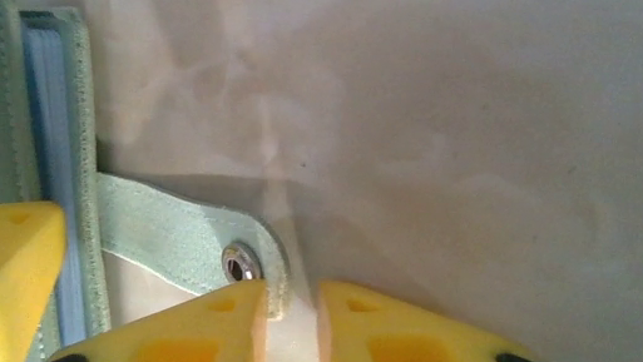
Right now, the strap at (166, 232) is 3.9 centimetres from the gripper tips.
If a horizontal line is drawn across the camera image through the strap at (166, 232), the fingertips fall below it.
